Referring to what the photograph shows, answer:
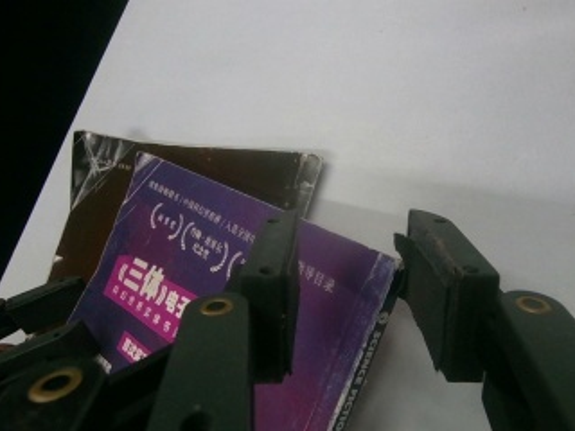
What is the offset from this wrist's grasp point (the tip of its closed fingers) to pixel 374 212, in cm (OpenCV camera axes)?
(1.3, -0.8, 2.5)

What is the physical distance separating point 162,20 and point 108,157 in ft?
0.435

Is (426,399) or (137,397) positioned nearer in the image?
(137,397)

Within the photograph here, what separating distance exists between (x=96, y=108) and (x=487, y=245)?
35.6 centimetres

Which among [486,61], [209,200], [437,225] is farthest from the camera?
[209,200]

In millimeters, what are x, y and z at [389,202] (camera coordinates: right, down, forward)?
(36, -5, 134)

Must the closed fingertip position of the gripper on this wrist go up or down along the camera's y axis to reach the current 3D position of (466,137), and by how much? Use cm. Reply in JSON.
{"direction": "up", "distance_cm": 3.2}

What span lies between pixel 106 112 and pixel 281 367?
0.326 m

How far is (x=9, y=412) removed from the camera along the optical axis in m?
0.051

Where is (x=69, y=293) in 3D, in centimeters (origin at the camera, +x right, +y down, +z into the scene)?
(-12.7, 4.6, 23.7)

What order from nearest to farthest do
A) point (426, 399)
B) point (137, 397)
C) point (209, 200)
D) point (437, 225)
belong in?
point (137, 397) < point (437, 225) < point (426, 399) < point (209, 200)

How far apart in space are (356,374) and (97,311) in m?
0.172

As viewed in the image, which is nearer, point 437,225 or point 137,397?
point 137,397

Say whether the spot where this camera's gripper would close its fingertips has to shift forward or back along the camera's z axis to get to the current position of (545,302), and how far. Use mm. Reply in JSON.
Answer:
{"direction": "back", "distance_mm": 49}

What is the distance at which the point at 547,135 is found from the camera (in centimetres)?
10.7

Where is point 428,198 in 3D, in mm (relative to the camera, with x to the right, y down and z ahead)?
(46, -6, 125)

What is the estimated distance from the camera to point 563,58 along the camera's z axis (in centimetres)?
11.1

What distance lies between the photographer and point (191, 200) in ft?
0.636

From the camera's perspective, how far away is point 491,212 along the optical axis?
0.362 ft

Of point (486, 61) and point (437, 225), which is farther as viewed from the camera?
point (486, 61)

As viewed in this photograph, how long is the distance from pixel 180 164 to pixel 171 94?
0.236ft

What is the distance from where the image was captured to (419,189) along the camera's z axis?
0.420 feet

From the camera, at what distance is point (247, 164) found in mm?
184

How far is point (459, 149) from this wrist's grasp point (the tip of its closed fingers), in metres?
0.049

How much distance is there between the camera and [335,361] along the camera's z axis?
9.7 cm

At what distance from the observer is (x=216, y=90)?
0.234m

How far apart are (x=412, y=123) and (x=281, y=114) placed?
0.230 ft
